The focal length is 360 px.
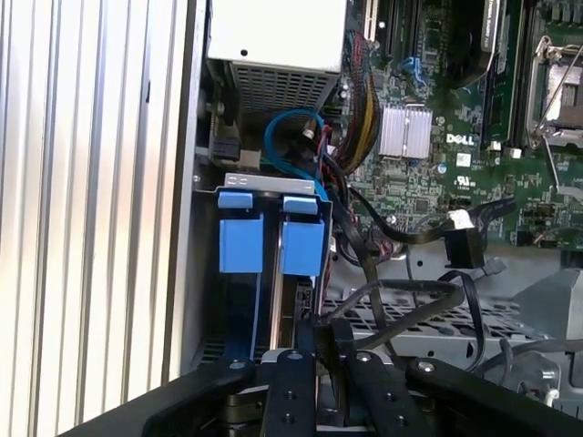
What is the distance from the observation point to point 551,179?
324mm

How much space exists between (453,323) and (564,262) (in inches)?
6.23

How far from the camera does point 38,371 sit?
32.5cm

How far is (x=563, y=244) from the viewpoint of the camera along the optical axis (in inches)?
13.16

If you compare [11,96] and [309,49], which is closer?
[309,49]

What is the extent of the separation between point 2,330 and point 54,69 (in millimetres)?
237

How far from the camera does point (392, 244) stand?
0.318 m

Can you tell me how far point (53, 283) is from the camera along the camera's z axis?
0.322m

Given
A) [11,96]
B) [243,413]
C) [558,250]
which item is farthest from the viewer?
[558,250]

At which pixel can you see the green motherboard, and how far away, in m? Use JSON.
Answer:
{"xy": [461, 137], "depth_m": 0.322}

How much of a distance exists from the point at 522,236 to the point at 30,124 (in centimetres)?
45.4

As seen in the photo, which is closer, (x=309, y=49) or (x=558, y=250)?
(x=309, y=49)

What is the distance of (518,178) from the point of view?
1.080 ft

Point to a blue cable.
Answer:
(292, 137)

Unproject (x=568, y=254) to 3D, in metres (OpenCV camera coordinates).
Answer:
(0.268, 0.031, 0.344)

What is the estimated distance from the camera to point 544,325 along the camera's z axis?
0.271m

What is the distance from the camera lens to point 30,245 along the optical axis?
0.317 metres

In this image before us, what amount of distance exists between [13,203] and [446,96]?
395 millimetres

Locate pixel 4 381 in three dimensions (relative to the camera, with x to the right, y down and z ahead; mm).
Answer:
(-261, 144, 323)
